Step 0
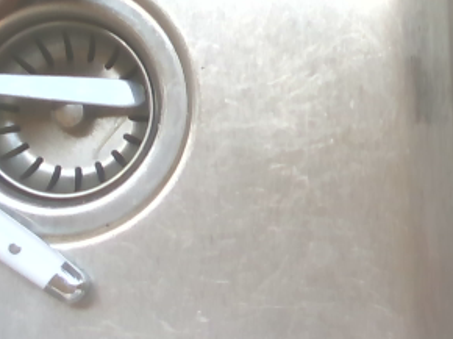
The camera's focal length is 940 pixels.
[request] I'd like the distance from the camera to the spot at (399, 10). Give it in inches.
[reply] ~15.3 in
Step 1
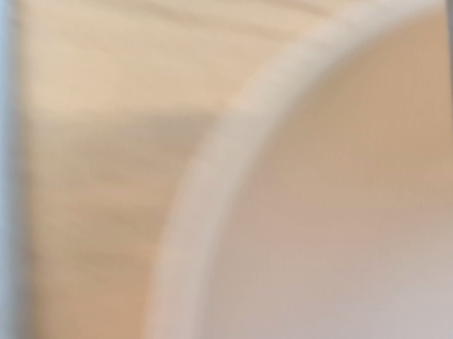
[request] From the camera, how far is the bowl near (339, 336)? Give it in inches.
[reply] ~10.6 in
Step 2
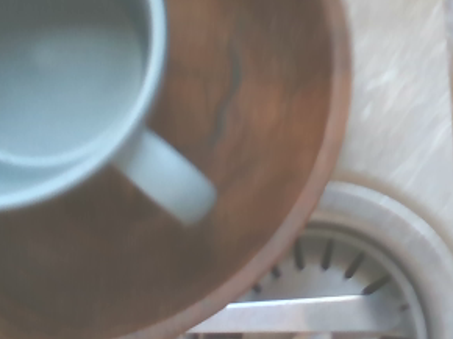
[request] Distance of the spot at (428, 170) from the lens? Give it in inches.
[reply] ~12.8 in
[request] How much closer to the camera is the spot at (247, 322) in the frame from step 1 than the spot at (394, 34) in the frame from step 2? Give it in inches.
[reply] 3.1 in
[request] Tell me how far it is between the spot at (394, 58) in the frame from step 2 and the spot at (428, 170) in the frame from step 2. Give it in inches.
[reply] ~1.6 in
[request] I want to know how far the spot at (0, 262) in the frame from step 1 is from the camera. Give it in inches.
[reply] ~11.7 in
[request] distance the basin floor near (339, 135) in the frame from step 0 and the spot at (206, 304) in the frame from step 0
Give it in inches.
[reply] ~3.5 in
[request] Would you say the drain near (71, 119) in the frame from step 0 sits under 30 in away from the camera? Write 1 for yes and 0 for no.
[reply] 1
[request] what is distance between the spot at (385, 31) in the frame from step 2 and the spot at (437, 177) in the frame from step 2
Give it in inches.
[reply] ~2.1 in
